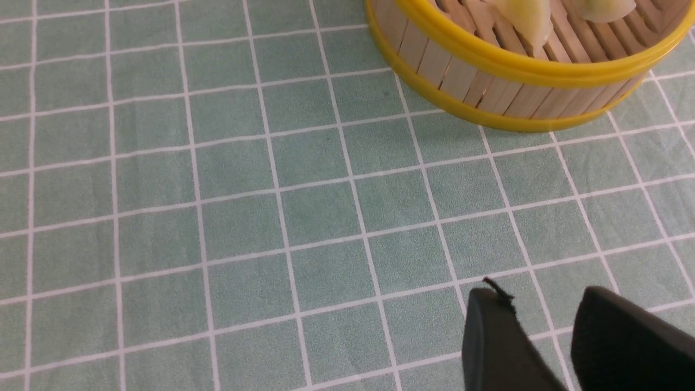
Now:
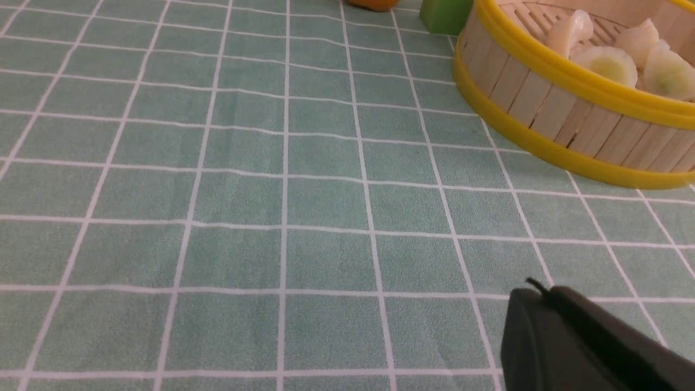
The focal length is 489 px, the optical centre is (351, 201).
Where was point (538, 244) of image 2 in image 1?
[443, 226]
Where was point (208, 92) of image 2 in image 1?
[105, 109]
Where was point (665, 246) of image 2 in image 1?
[567, 199]
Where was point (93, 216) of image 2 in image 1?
[34, 291]
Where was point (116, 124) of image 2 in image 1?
[25, 177]
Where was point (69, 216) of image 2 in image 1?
[13, 296]
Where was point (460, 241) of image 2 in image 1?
[370, 240]
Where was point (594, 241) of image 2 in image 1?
[497, 209]
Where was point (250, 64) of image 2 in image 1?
[142, 55]
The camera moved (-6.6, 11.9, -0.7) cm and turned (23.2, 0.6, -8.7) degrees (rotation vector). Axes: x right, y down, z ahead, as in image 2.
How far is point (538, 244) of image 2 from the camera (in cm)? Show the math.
Same point in image 1: (443, 226)
Lens distortion: small
With the camera's turn undone = (443, 226) rotated by (-23.2, -0.6, 8.7) degrees = (426, 456)
Shift in y = 456 − 244 = 212 px
Pixels from centre = 456 − 201 = 255 px
Depth = (focal length × move down − pixels from centre × move ahead) / shift = (489 × 11.9 − 255 × (-0.7)) / 212 = (5819.1 − (-178.5)) / 212 = 5997.6 / 212 = 28.3 cm
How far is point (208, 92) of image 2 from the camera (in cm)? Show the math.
Same point in image 1: (105, 109)
Lens distortion: small
With the camera's turn undone = (105, 109) rotated by (-23.2, -0.6, 8.7) degrees = (102, 272)
Shift in y = 272 − 92 = 180 px
Pixels from centre = 272 − 201 = 71 px
Depth = (focal length × move down − pixels from centre × move ahead) / shift = (489 × 11.9 − 71 × (-0.7)) / 180 = (5819.1 − (-49.7)) / 180 = 5868.8 / 180 = 32.6 cm
